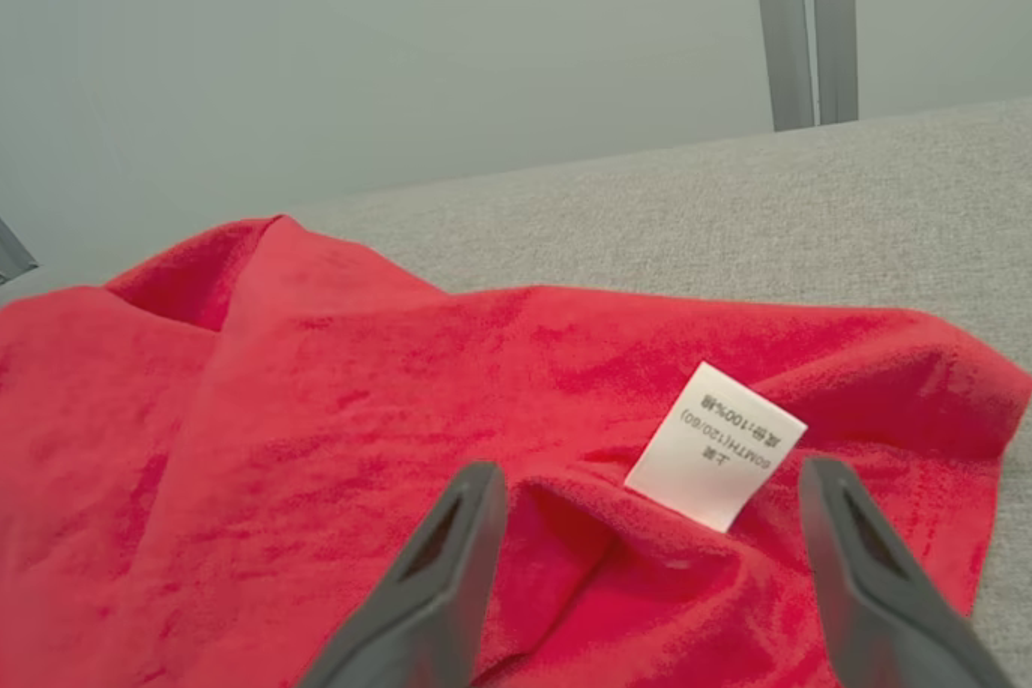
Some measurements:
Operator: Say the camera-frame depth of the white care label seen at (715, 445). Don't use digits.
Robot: One hundred fifty-seven millimetres.
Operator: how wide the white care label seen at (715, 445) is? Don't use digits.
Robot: Twenty-five millimetres.
